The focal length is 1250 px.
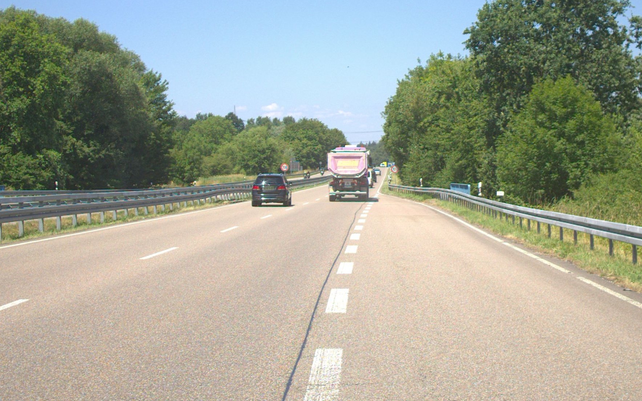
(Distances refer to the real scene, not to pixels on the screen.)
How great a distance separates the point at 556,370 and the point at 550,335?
2138 mm

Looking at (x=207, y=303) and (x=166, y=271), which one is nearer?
(x=207, y=303)

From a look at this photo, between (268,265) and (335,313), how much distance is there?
24.1ft

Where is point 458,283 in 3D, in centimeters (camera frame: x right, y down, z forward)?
(201, 121, 1824)

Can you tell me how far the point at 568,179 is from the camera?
2049 inches

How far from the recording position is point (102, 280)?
18.3 m

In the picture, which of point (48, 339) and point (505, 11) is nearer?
point (48, 339)

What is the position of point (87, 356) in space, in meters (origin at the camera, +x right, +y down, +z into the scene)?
(-1.99, 1.32, 10.61)

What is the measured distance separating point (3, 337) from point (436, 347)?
412 cm

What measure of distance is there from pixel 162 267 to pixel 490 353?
10807mm

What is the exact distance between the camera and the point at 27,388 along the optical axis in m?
8.90

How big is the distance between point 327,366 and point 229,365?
2.62 feet

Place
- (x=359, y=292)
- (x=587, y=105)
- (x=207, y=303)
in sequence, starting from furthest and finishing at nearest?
(x=587, y=105)
(x=359, y=292)
(x=207, y=303)

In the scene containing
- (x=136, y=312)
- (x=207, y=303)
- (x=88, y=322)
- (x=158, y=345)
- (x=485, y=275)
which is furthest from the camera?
(x=485, y=275)

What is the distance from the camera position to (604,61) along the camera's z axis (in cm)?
5666

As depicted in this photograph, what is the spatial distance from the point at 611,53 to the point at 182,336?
46.5 metres

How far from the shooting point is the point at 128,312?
46.0 feet

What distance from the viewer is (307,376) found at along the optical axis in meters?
9.62

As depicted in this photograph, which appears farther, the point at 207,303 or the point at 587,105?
the point at 587,105

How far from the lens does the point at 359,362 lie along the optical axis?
34.1 feet

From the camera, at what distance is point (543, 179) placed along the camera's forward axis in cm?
5057

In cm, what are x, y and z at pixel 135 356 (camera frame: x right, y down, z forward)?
(-158, 132, 1065)

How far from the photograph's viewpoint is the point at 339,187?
258ft
